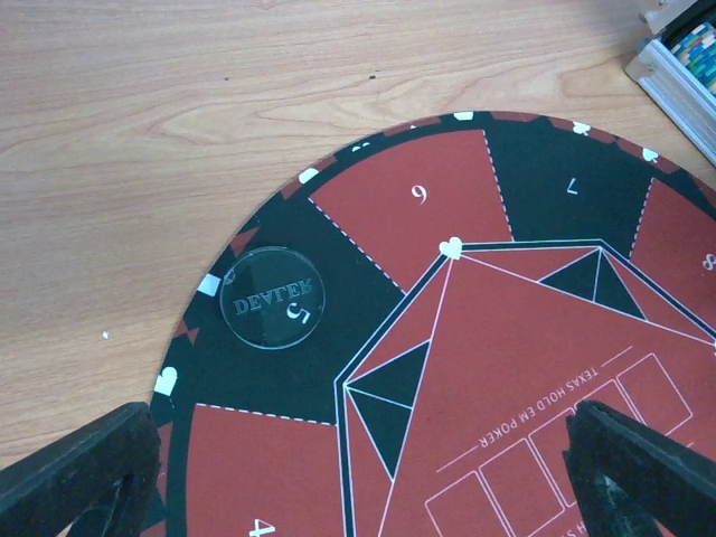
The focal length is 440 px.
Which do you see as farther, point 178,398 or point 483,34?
point 483,34

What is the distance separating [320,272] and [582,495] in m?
0.199

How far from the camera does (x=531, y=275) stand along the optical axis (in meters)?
0.293

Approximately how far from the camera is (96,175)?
26.8 cm

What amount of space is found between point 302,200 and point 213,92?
101 millimetres

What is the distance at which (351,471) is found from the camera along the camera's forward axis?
240 mm

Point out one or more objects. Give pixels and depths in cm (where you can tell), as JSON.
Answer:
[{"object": "clear disc marked DEALER", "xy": [272, 299]}, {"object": "round red-and-black mat", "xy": [526, 368], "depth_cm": 27.3}]

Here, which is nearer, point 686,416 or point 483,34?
point 686,416

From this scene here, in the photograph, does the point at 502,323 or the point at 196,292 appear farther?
the point at 502,323

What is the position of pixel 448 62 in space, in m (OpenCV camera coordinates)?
(0.073, -0.161, 0.338)

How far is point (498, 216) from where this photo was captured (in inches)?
11.88

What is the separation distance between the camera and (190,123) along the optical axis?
0.945ft

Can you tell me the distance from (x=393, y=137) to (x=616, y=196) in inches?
6.82

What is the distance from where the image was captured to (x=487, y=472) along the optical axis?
0.251m

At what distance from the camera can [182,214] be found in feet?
0.885

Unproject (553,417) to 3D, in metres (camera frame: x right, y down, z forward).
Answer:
(0.122, 0.091, 0.266)

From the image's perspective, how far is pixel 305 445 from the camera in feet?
0.787

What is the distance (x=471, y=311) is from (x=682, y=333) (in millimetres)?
154
